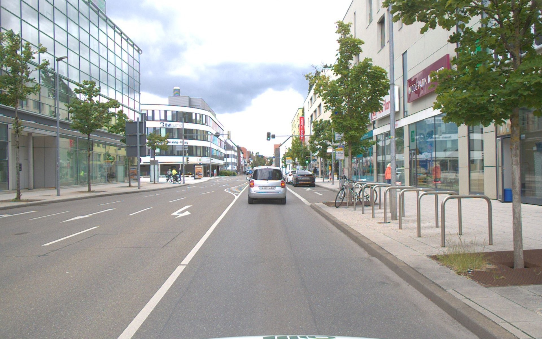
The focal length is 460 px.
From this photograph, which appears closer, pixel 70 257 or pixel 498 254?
pixel 498 254

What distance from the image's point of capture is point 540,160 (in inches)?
593

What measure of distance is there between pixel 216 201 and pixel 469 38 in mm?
15729

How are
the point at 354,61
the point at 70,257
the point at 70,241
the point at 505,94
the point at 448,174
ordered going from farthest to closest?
the point at 448,174 → the point at 354,61 → the point at 70,241 → the point at 70,257 → the point at 505,94

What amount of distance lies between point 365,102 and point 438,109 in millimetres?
11531

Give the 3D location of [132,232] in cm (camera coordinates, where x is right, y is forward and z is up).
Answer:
(-345, 1103, -152)

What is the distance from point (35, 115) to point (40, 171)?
535 centimetres

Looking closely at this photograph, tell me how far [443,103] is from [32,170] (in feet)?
108

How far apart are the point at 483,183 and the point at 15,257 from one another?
16173 millimetres

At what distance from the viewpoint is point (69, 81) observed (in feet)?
124

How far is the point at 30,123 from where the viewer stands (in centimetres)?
2916

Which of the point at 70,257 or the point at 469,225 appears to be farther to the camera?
the point at 469,225

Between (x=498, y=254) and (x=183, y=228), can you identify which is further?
(x=183, y=228)

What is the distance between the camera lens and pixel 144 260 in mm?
7549

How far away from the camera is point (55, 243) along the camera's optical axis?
32.2ft

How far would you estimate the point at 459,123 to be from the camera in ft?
20.6

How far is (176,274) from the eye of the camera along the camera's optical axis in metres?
6.62

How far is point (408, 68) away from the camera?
26.6 metres

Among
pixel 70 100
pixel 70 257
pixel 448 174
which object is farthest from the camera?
pixel 70 100

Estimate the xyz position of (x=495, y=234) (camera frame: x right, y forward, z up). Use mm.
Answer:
(3855, 7990, -1129)

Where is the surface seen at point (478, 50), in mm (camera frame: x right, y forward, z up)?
(2952, 6641, 1616)

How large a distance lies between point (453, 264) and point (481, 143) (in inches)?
549

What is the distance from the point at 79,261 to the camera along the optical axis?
7747 millimetres
